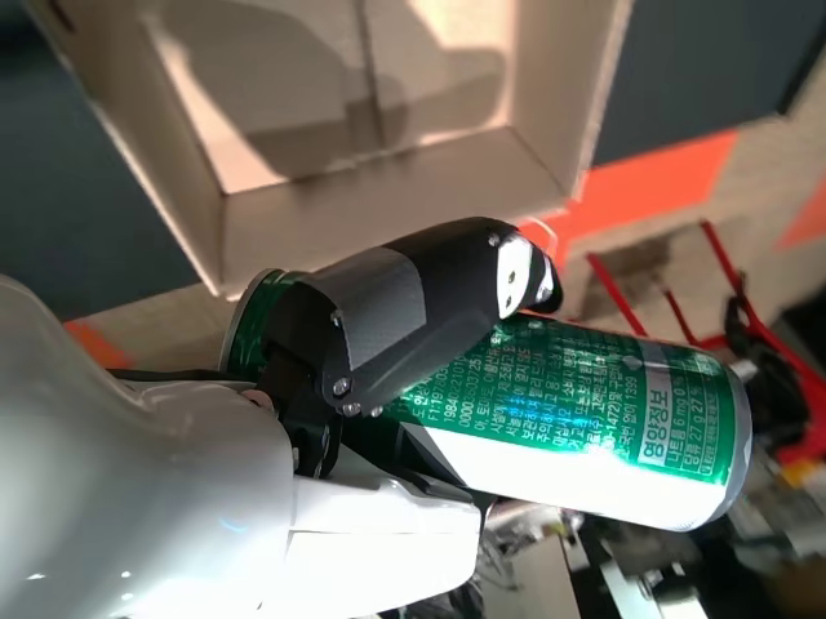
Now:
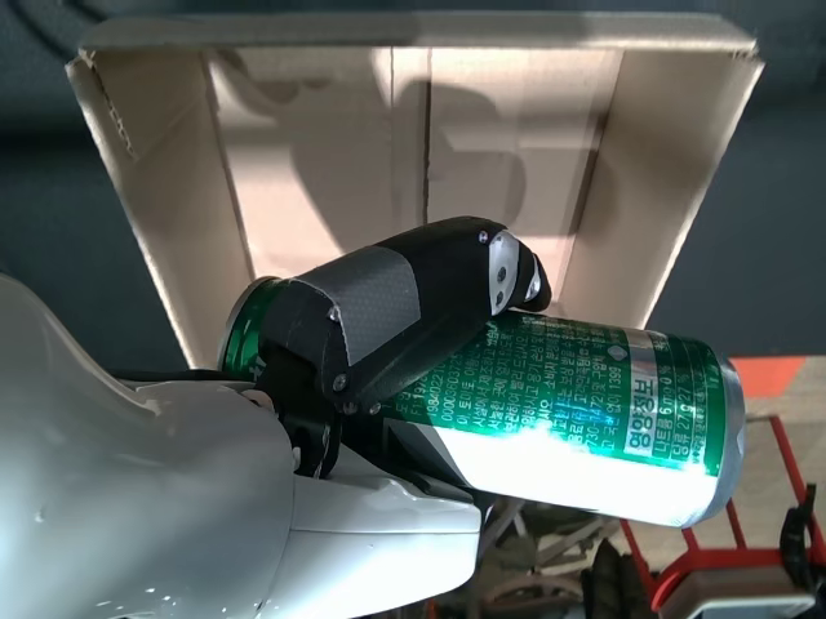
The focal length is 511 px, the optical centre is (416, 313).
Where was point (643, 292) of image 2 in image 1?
[592, 80]
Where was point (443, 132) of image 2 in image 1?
out of view
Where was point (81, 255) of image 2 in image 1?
[20, 187]
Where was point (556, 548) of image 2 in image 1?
hidden
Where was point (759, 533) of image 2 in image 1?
[704, 329]
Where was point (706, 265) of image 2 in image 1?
[638, 57]
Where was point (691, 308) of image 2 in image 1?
[629, 107]
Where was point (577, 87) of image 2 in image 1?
out of view
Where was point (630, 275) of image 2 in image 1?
[577, 69]
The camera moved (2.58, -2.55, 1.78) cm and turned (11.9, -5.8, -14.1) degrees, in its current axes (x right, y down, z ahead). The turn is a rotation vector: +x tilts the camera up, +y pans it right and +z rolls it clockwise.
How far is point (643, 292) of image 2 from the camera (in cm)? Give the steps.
Match in image 1: (592, 80)
Lens distortion: small
Without the rotation = (592, 80) rotated by (-11.9, 5.8, 14.1) degrees = (678, 244)
Parallax in y = 244 - 292 = -48 px
Pixels from centre = 244 - 313 = -69 px
Depth = (focal length * move down - pixels from centre * move ahead) / parallax = (511 * (-2.55) - (-69) * 1.78) / (-48) = (-1303.05 - (-122.82)) / (-48) = -1180.23 / (-48) = 24.6 cm
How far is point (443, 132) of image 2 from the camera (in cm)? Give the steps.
Match in image 1: out of view, so can't triangulate
Depth by eye: about 27.2 cm
